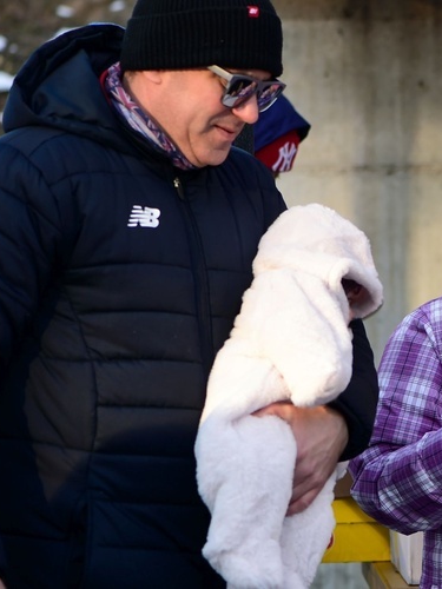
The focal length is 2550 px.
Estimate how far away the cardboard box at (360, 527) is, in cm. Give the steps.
Edges: (322, 558), (390, 558)
Actual size ≈ 20.9 cm
Size in the image = 390 − 322 = 68 px
Distance from the camera = focal length × actual size / size in the image = 2550 × 20.9 / 68 = 783.8 cm
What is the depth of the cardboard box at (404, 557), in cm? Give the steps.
Edges: (414, 533), (411, 585)
Actual size ≈ 15.0 cm
Size in the image = √((414 − 411)² + (585 − 533)²) = 52 px
Distance from the camera = focal length × actual size / size in the image = 2550 × 15.0 / 52 = 735.6 cm
